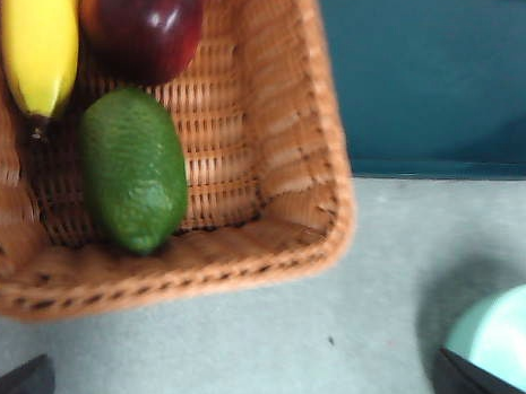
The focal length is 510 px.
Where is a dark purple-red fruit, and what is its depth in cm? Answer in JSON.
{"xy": [141, 23], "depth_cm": 25.5}
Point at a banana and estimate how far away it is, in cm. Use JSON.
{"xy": [41, 34], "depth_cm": 25.8}
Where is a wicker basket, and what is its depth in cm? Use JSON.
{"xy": [319, 187], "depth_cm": 28.7}
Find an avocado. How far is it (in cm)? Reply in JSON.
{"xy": [134, 169], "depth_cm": 24.8}
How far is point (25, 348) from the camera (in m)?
0.282
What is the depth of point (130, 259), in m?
0.267
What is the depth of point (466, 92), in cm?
39.1
